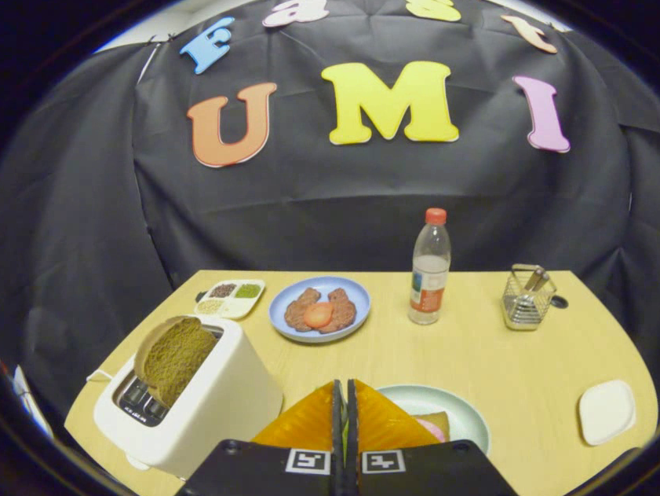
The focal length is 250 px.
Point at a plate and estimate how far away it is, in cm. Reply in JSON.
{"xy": [323, 284], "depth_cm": 60.1}
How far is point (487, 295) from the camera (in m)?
0.525
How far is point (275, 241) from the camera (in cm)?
77.1
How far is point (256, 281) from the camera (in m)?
0.642
